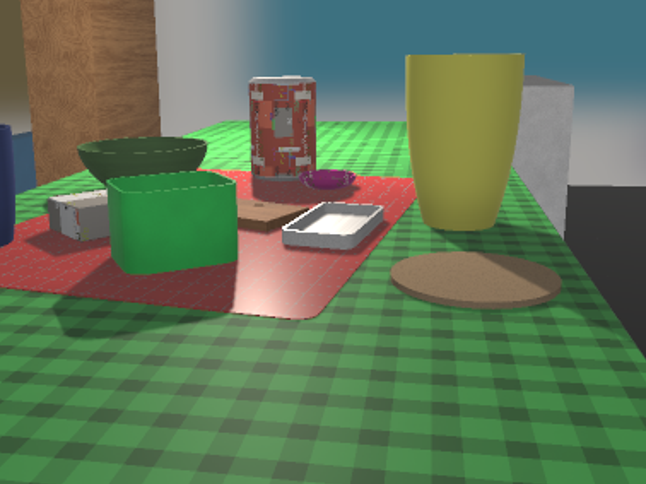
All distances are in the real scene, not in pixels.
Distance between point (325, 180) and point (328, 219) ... 14 centimetres
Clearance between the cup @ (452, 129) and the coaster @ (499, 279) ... 7 centimetres
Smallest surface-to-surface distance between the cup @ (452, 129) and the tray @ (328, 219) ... 3 centimetres
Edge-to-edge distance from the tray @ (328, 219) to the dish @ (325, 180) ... 10 centimetres
